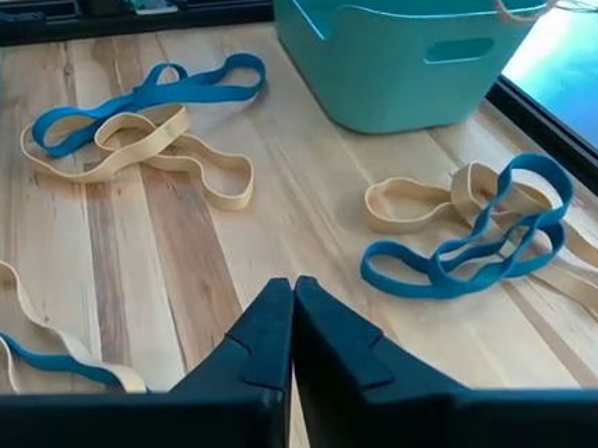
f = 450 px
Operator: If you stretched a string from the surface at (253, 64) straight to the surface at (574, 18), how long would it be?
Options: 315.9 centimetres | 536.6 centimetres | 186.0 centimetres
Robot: 315.9 centimetres
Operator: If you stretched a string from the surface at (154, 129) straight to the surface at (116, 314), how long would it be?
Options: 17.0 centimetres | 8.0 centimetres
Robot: 17.0 centimetres
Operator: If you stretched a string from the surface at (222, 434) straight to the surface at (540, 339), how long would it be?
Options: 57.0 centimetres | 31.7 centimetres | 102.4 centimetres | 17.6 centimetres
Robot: 31.7 centimetres
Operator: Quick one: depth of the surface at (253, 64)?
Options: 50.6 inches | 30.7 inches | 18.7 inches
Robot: 18.7 inches
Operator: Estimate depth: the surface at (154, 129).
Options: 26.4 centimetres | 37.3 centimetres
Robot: 37.3 centimetres
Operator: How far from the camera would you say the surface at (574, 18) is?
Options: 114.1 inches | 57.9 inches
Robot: 114.1 inches
